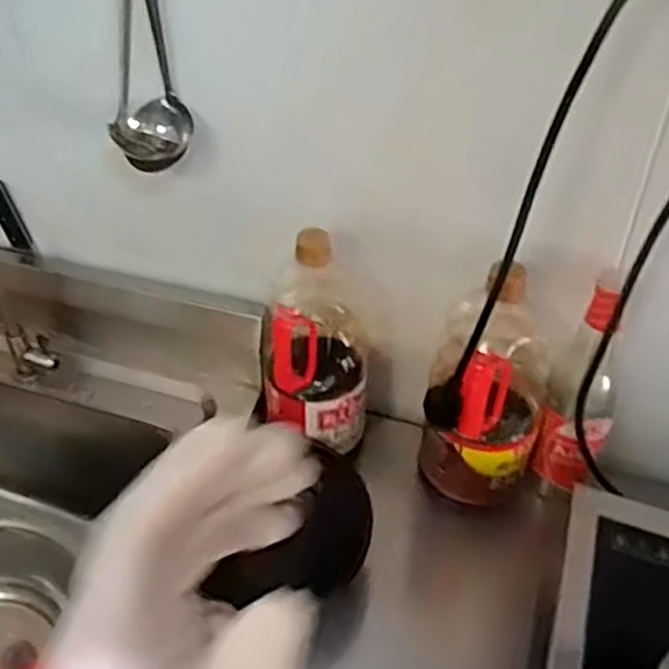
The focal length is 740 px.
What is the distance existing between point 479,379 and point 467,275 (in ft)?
0.60

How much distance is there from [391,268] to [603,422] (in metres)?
0.27

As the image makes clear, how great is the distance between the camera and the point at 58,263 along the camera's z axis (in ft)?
3.14

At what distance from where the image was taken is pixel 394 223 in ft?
2.78

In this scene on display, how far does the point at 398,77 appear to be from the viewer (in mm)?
800

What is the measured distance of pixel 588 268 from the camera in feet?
2.31

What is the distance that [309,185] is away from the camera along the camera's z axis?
81.7cm

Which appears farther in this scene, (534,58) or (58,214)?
(58,214)

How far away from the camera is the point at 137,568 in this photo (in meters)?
0.22

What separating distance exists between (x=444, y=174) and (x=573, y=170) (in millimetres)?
218

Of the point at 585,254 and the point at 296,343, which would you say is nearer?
the point at 585,254

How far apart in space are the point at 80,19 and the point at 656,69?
0.59 metres

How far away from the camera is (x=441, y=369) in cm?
77.0

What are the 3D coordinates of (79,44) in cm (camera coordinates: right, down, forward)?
(-29.0, -33.1, 79.0)

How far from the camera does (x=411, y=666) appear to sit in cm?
87.2

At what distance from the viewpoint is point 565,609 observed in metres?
0.67

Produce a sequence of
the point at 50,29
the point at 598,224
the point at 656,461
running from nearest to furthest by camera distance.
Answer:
1. the point at 598,224
2. the point at 50,29
3. the point at 656,461

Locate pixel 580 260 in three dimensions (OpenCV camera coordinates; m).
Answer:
(0.225, -0.072, 0.702)

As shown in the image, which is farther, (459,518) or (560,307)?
(459,518)

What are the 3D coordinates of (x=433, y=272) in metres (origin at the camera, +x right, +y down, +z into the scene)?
(0.113, -0.075, 0.862)

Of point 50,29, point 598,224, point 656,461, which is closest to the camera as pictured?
point 598,224

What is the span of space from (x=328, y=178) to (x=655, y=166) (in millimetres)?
338

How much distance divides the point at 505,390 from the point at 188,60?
44.2cm
